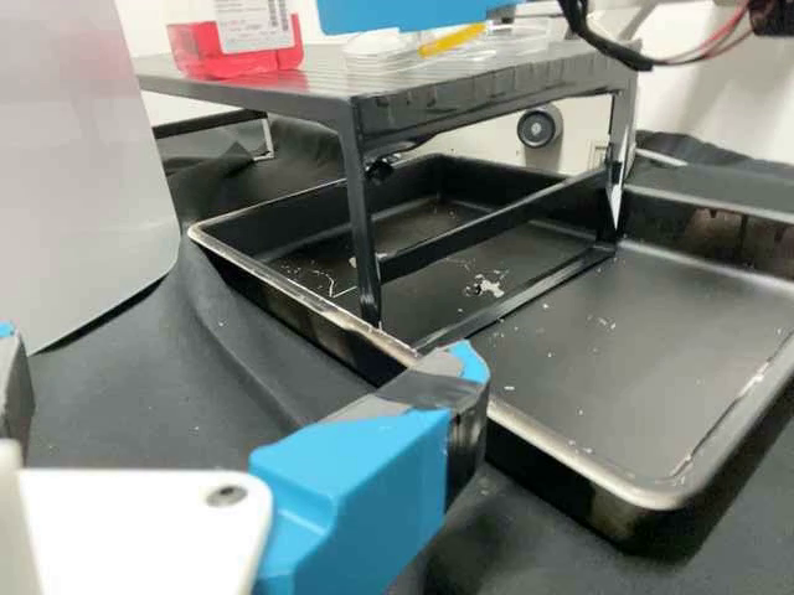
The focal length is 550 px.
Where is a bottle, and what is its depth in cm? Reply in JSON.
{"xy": [221, 37], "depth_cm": 34.0}
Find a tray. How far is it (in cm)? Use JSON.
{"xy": [638, 365], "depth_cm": 30.8}
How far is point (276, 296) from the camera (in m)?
0.35
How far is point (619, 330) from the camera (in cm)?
33.9
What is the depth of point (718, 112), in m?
0.63
